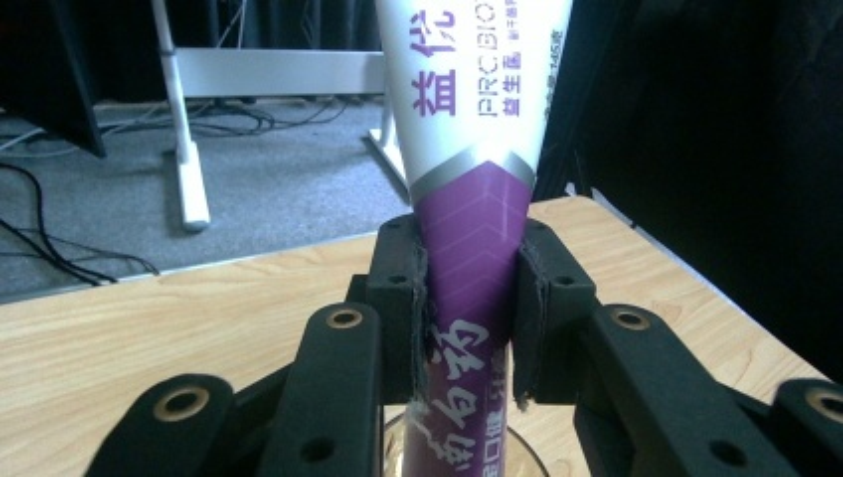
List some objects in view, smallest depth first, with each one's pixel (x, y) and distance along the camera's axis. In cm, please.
1. black cable: [50, 253], 108.8 cm
2. black monitor: [44, 80], 118.6 cm
3. white metal desk frame: [189, 72], 129.7 cm

